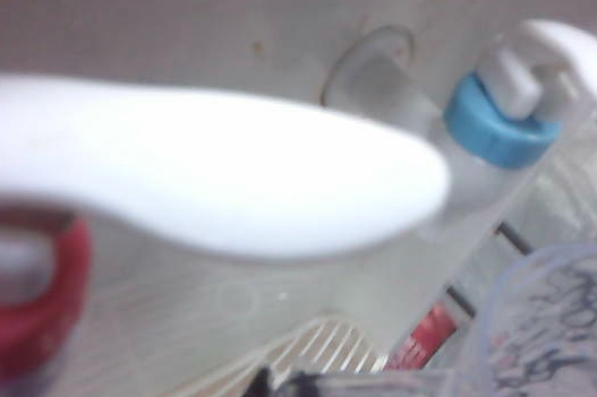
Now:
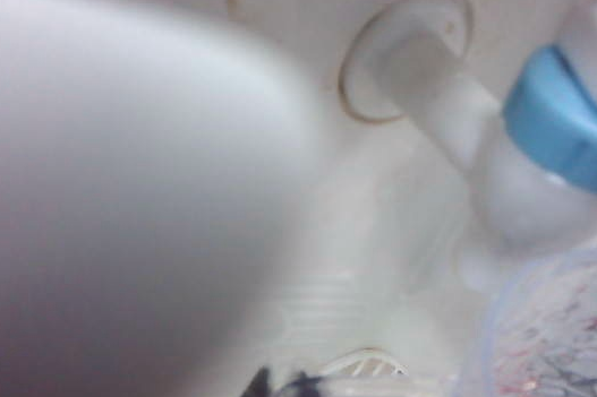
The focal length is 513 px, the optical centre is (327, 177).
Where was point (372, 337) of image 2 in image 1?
[331, 301]
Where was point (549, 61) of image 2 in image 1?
[472, 85]
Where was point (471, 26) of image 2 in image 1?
[413, 50]
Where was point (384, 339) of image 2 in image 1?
[341, 302]
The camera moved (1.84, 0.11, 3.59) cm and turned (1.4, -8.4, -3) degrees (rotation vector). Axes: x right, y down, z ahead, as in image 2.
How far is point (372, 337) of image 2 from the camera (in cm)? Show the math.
In image 1: (331, 301)
Lens distortion: small
Without the rotation = (331, 301) rotated by (-1.4, 8.4, 3) degrees = (400, 318)
Disparity in x = 400 - 372 = 28 px
Pixels from centre = 400 - 327 = 73 px
Depth = (focal length × move right - pixels from centre × move ahead) / disparity = (513 × 1.84 - 73 × 3.59) / 28 = (943.92 - 262.07) / 28 = 681.85 / 28 = 24.4 cm
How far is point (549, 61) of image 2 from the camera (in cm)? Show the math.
In image 1: (472, 85)
Lens distortion: small
Without the rotation = (472, 85) rotated by (-1.4, 8.4, 3) degrees = (561, 103)
Disparity in y = 103 - 61 = 42 px
Pixels from centre = 103 - 177 = -74 px
Depth = (focal length × move down - pixels from centre × move ahead) / disparity = (513 × 0.11 - (-74) × 3.59) / 42 = (56.43 - (-265.66)) / 42 = 322.09 / 42 = 7.7 cm
